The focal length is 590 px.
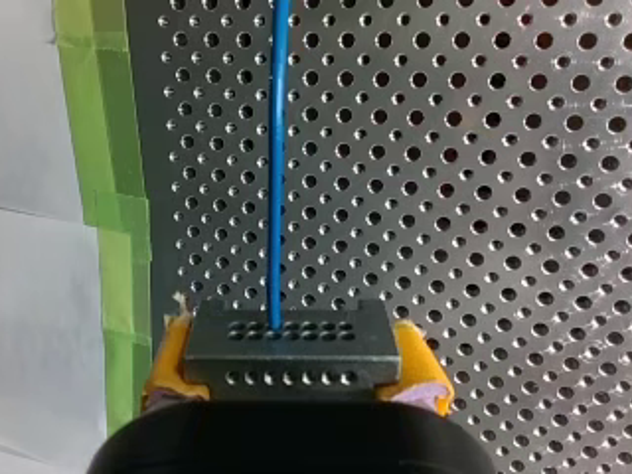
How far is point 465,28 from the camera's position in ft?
1.04

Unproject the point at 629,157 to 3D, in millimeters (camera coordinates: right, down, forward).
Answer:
(161, -41, 319)

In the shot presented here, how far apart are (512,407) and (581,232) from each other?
0.398 ft

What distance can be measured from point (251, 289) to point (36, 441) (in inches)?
10.86

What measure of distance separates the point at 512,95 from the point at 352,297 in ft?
0.49

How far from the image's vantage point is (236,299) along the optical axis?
404 millimetres

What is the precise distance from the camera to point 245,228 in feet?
1.26

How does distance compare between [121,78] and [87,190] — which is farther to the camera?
[87,190]

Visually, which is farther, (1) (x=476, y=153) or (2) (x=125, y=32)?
(2) (x=125, y=32)

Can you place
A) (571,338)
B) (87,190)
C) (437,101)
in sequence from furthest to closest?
(87,190), (571,338), (437,101)

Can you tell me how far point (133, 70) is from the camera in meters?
0.37

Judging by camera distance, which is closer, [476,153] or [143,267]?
[476,153]

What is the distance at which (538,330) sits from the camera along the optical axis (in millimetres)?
364

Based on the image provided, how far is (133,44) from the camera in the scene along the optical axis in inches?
14.22

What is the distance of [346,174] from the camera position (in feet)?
1.17

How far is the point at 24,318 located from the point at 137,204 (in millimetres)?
158

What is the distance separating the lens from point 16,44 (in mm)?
381

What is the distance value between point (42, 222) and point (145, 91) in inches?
5.28

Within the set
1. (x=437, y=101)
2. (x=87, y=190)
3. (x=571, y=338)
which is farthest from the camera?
(x=87, y=190)

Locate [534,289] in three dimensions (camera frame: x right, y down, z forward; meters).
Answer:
(0.126, 0.031, 0.353)

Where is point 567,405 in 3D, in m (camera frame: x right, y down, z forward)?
(0.154, 0.104, 0.372)

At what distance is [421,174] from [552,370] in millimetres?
144

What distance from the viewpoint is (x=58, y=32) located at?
371 millimetres
